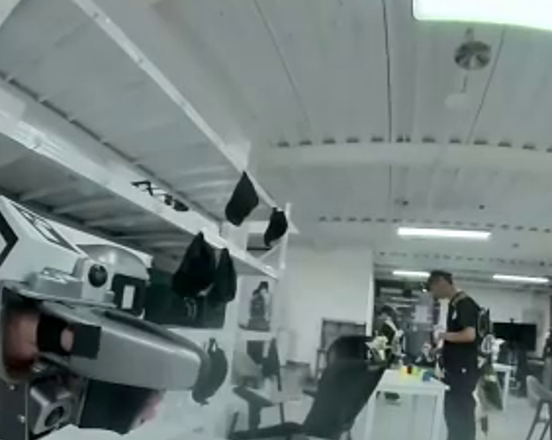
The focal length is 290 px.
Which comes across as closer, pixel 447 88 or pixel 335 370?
pixel 335 370

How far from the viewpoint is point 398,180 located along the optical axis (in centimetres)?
323.4

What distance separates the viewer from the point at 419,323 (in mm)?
4460

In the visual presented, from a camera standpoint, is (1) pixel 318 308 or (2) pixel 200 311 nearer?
(2) pixel 200 311

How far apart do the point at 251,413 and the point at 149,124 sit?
1389mm

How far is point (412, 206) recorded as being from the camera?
3.743 metres

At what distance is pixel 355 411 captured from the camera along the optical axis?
125.4 cm

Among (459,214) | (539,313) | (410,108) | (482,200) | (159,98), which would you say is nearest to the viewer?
(159,98)

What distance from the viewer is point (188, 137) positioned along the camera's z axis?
1.311m

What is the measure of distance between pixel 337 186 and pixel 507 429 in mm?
3704

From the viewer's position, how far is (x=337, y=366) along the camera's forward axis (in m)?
1.094

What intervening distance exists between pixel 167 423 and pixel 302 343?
3.988 meters

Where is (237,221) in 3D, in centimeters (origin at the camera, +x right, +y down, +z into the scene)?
(-18.8, 0.7, 146.8)

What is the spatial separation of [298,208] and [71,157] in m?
3.772

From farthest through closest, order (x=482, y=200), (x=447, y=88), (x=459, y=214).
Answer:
(x=459, y=214), (x=482, y=200), (x=447, y=88)

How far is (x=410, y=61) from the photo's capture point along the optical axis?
185.5cm

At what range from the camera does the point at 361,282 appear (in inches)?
183.47

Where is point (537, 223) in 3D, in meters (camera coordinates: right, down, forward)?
(3.694, -0.124, 3.353)

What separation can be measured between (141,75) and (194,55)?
133.9 centimetres

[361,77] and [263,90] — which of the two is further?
[263,90]

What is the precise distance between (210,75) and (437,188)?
2.659m

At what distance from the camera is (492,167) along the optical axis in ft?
7.772

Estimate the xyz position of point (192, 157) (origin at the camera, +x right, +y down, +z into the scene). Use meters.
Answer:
(-0.409, -0.316, 1.472)
